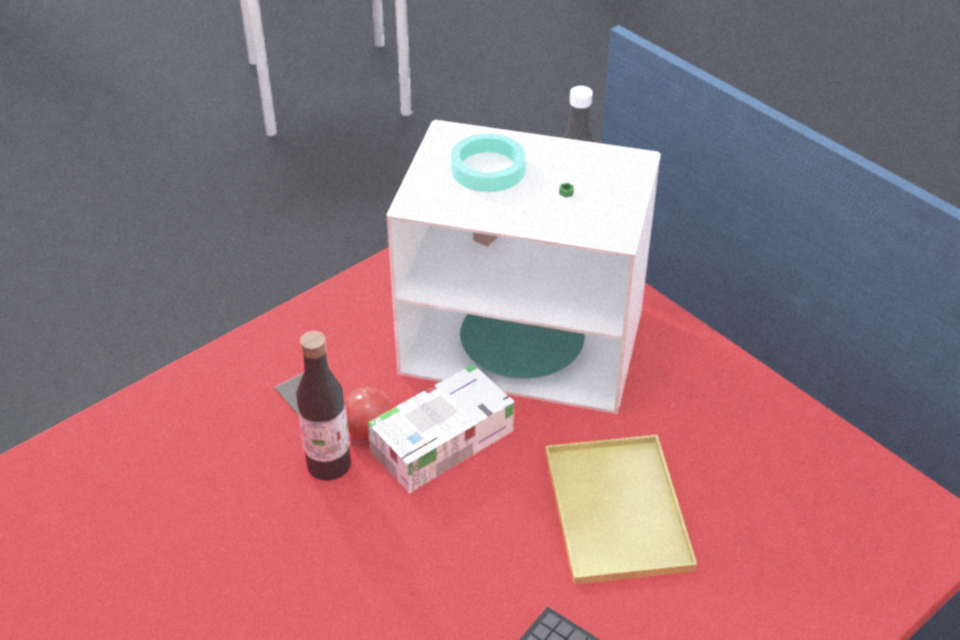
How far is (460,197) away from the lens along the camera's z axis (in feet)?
5.285

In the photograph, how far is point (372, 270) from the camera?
1948 millimetres

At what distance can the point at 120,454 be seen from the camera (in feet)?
5.492

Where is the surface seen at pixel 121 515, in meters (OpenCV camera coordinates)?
(-0.462, 0.252, 1.599)

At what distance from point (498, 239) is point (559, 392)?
0.234 meters

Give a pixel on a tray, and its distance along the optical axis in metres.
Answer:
[618,510], 1.600 metres

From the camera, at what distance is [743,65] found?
3.671m

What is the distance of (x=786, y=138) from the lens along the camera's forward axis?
189.8 cm

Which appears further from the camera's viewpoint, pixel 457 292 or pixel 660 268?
pixel 660 268

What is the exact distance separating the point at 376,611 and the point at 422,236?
0.545 metres

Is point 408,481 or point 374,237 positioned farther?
point 374,237

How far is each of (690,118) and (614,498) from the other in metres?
0.727

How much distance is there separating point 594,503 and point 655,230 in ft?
2.533

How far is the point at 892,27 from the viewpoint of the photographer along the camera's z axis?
3828mm

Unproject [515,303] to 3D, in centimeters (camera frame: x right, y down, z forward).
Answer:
(4.8, -2.2, 167.3)

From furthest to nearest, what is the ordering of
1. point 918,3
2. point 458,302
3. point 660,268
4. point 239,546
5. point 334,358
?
point 918,3 > point 660,268 > point 334,358 > point 458,302 > point 239,546

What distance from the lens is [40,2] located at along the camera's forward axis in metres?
3.947

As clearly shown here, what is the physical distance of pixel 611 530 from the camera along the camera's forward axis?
1577 mm
